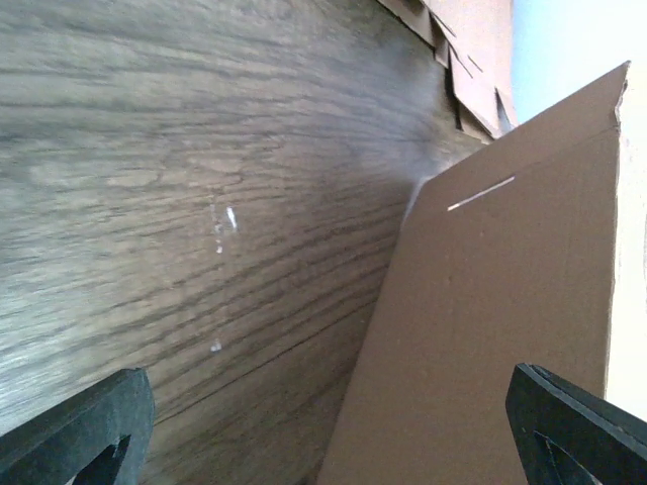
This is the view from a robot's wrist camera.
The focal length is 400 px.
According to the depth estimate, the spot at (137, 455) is 3.5in from the camera.
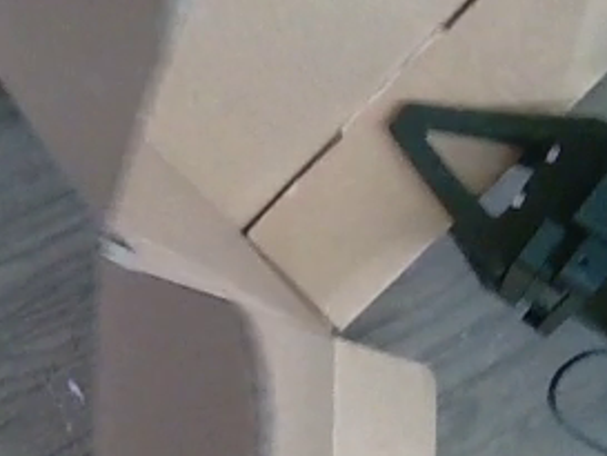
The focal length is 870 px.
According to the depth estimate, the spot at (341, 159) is 14.8in from the camera.
